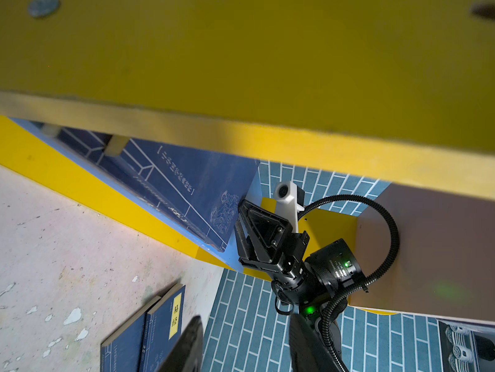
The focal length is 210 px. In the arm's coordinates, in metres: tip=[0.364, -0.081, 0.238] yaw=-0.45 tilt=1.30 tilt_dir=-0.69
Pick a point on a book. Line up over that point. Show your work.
Book: pixel (164, 315)
Where the gripper would land: left of the picture
Offset right in the picture ≈ 0.104 m
Offset up in the picture ≈ -0.347 m
Picture right, in the arm's axes = (cos(yaw), sin(yaw)) = (cos(-0.45), sin(-0.45)) = (0.900, -0.435)
Picture up, in the arm's axes = (-sin(yaw), cos(yaw)) = (0.435, 0.900)
Move = offset right * picture right + offset up * picture up = 0.104 * (0.900, -0.435) + (-0.347) * (0.435, 0.900) = (-0.057, -0.358) m
Target = tip + move = (0.364, -0.081) + (-0.057, -0.358) = (0.307, -0.439) m
Length of the move = sqrt((-0.057)^2 + (-0.358)^2) = 0.363 m
Lined up to begin with (within 0.02 m)? 0.363 >= 0.02, so no
